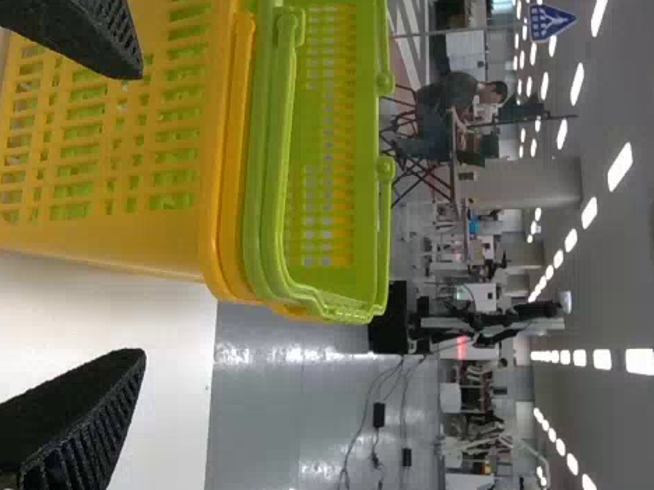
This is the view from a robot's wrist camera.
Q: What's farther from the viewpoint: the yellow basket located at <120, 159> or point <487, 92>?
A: Point <487, 92>.
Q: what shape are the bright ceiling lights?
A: rectangular
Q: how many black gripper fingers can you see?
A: two fingers
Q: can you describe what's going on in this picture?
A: the view is turned sideways, with a yellow basket and a lime green one close to the camera by a white surface, and black gripper fingers at the edge. behind them is a big indoor space with a shiny grey floor, rows of ceiling lights, and cables on the floor. someone is sitting at a table in the background.
